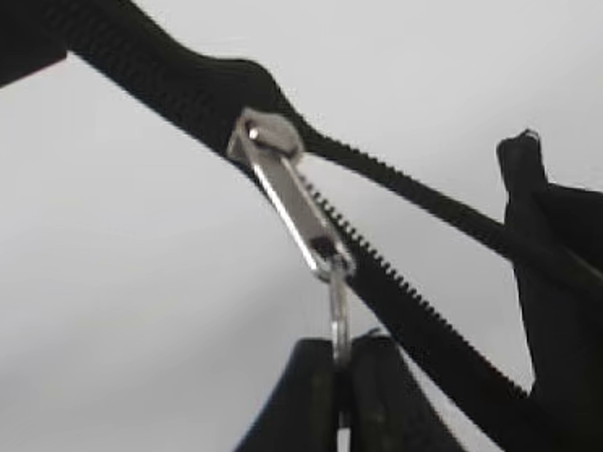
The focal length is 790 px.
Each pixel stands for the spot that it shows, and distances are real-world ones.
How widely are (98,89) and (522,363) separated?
0.345 meters

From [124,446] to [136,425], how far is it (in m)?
0.012

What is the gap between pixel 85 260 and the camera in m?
0.474

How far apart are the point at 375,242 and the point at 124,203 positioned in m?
0.167

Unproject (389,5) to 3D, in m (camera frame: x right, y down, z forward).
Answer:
(0.053, -0.133, 0.480)

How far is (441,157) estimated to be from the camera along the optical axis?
1.349 ft

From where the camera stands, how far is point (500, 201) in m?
0.384

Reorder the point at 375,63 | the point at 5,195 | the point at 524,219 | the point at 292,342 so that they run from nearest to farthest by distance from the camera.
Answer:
the point at 524,219 < the point at 292,342 < the point at 375,63 < the point at 5,195

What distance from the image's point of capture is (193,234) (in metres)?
0.452

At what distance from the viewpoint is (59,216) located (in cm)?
50.1

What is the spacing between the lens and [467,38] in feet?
1.457

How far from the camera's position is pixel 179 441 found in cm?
39.1

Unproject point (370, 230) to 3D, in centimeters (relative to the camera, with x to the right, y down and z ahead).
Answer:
(3.5, 0.2, 40.6)

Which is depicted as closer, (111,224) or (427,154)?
(427,154)

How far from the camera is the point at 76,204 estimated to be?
0.500m

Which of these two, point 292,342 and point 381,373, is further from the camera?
point 292,342

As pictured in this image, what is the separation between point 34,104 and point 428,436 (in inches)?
20.73

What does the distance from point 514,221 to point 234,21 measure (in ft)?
1.273

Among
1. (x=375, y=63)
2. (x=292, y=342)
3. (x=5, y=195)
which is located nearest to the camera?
(x=292, y=342)

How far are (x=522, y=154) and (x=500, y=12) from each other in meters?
0.293

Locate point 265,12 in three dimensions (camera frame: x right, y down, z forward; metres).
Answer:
(-0.023, -0.138, 0.521)

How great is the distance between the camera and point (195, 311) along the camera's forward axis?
425 mm
